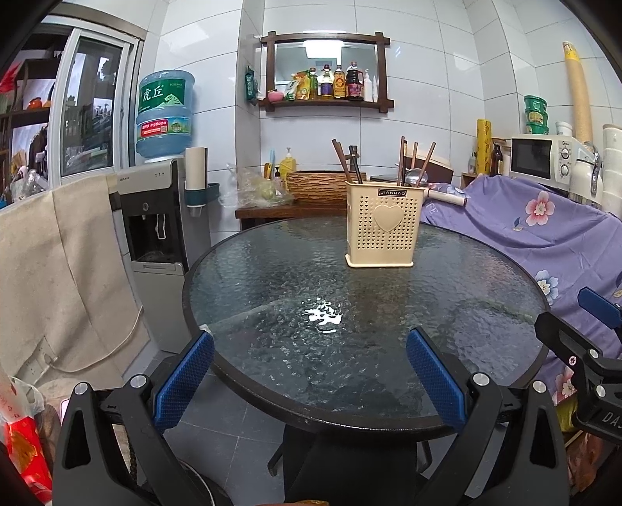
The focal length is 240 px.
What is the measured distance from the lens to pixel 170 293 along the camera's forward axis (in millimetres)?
915

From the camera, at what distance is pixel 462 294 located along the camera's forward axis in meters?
0.347

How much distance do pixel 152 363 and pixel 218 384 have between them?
0.422 m

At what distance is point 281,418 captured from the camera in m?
0.180

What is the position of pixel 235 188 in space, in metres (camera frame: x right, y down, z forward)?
(-0.344, -0.296, 1.025)

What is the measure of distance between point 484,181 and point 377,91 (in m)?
0.792

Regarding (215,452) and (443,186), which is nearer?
(215,452)

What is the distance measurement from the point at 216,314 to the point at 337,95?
128.5cm

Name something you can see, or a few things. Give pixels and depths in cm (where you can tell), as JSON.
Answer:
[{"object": "water dispenser", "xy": [155, 217]}, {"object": "microwave", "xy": [540, 158]}, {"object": "metal spoon", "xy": [416, 176], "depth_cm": 42.8}, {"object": "cream perforated utensil holder", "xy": [383, 225], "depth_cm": 41.6}, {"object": "round glass table", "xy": [272, 295]}]

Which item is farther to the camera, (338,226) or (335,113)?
(335,113)

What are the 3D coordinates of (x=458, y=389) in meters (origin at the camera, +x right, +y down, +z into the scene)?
(0.052, 0.047, 0.062)

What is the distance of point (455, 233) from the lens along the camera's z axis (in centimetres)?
68.7

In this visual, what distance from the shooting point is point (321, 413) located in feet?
0.559

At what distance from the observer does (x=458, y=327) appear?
270 mm

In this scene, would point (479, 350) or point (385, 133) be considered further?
point (385, 133)

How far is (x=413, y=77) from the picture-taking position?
1.094 m

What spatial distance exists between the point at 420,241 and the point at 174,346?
1213 mm

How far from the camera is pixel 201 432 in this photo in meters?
0.671
